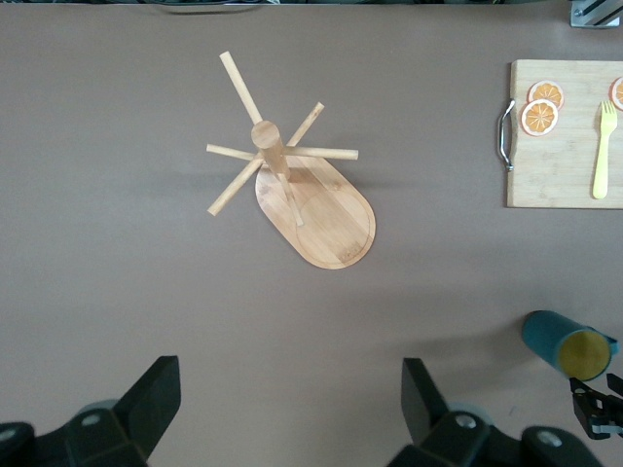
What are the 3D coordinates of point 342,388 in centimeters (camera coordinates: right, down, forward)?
(4.7, 25.5, 63.4)

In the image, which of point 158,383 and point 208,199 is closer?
point 158,383

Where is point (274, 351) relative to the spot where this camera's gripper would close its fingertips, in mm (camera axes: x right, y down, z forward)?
(-55, 127, 463)

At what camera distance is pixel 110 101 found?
598 mm

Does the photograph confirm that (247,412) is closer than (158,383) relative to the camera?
No

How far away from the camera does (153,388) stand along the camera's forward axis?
0.417ft

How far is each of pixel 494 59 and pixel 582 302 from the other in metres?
0.437

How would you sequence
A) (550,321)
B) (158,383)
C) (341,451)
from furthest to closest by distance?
(341,451) → (550,321) → (158,383)

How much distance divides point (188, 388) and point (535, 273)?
61.6 cm

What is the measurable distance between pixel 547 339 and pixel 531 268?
0.402ft

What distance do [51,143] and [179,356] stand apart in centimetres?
40.0

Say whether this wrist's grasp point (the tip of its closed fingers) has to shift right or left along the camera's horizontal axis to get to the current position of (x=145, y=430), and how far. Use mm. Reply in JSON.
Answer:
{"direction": "left", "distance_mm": 45}

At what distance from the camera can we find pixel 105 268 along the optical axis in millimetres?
610

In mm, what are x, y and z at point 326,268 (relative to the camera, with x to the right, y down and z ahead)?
(20, 49, 615)

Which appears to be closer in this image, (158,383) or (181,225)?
(158,383)

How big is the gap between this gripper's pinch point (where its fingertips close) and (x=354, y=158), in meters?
0.265

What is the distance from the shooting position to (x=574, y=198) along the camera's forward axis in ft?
2.022

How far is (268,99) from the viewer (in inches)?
23.89

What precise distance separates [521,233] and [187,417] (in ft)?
2.101

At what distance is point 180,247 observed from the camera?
24.13 inches

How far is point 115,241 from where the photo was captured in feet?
1.996

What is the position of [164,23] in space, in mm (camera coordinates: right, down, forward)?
(-239, -340, 595)

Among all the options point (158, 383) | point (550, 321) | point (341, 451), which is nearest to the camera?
point (158, 383)

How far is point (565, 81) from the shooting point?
60.6 cm

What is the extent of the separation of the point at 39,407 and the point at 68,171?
1.281ft

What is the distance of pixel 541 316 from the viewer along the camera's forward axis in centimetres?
61.7

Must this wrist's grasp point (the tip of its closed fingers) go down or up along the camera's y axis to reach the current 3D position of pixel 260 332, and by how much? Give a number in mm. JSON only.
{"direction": "down", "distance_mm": 94}
